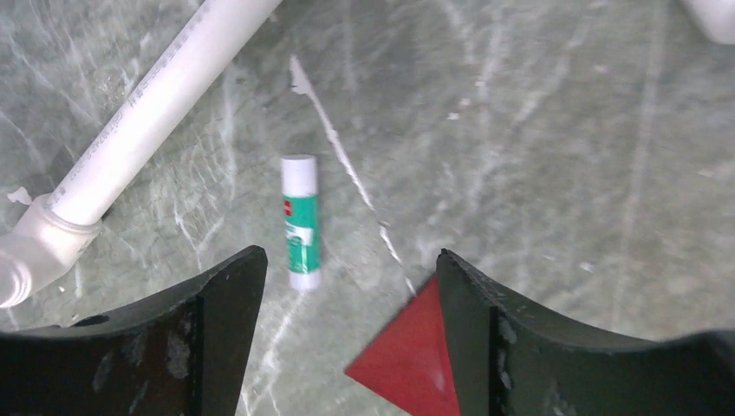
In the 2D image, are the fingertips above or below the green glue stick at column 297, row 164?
below
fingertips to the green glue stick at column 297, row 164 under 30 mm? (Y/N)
N
